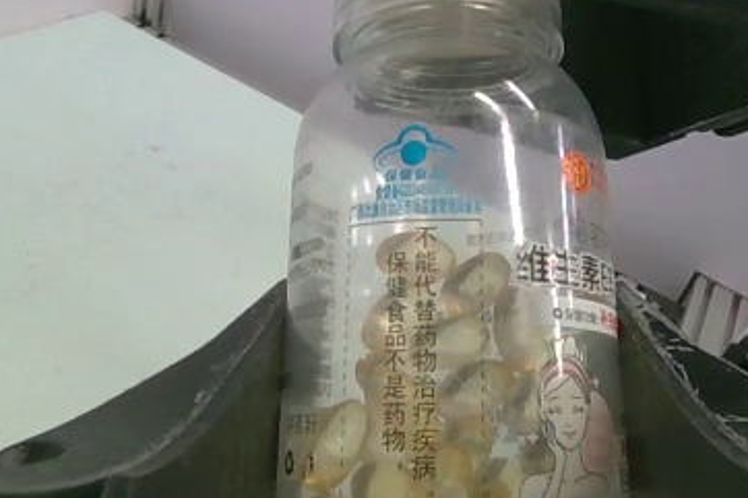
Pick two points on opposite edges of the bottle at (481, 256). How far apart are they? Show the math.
Actual size ≈ 4.8 cm
Edges: (292, 256), (610, 256)
Size in the image = 610 - 292 = 318 px
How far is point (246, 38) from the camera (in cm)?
95.9
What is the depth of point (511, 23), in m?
0.127
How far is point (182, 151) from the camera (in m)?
0.759
